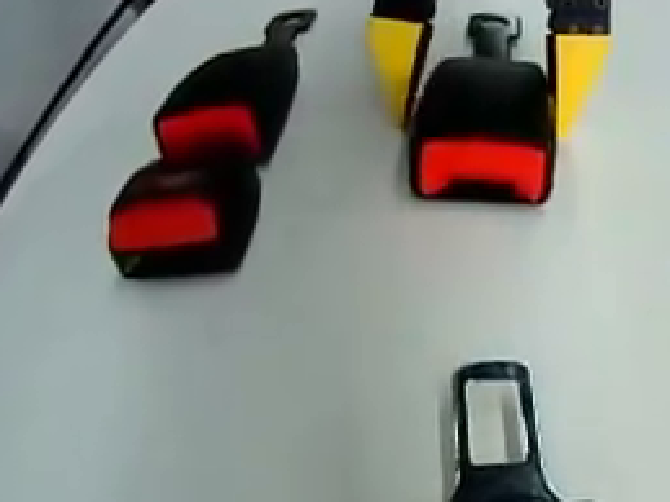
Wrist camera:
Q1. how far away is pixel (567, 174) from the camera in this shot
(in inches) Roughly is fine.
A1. Its depth is about 8 inches.

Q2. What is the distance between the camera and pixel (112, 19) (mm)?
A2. It's about 396 millimeters away.

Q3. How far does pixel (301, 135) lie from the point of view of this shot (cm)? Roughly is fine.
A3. Pixel (301, 135) sits about 24 centimeters away.

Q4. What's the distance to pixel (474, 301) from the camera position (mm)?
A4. 170 millimeters, roughly.

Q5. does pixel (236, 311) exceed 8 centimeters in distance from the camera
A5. yes

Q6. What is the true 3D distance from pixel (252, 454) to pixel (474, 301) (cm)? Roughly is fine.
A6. They're about 8 centimeters apart.

